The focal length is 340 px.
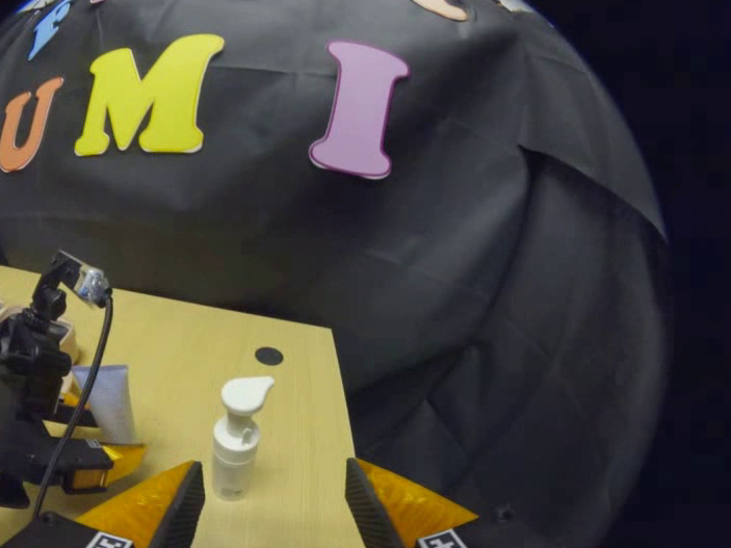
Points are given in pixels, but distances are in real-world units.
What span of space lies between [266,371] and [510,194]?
0.710m

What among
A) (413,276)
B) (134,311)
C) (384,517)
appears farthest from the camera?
(413,276)

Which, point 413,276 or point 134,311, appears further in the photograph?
point 413,276

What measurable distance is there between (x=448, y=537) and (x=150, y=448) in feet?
1.445

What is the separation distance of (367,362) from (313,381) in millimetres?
308

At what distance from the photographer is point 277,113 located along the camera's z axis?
60.1 cm

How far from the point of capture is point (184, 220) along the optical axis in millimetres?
645

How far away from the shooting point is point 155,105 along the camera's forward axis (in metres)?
0.542

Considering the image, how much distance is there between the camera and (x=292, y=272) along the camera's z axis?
74.1cm

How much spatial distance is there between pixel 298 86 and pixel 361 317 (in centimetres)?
60.4

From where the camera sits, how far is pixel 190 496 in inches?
3.50

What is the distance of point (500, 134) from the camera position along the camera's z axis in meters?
0.708

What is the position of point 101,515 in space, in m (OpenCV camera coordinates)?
(-0.077, 0.081, 0.054)

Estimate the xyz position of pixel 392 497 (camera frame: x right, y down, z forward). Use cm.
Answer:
(1.5, 8.6, 9.6)

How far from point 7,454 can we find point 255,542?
29.7 cm

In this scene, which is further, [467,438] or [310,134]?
[467,438]

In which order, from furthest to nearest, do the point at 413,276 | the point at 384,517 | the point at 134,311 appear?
the point at 413,276 > the point at 134,311 > the point at 384,517

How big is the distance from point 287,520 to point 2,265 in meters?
1.068

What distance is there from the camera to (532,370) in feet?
2.334

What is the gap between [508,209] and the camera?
0.779 metres

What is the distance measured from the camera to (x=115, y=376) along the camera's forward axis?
23.8 centimetres

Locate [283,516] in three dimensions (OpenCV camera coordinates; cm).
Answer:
(-8.1, 32.9, 30.7)
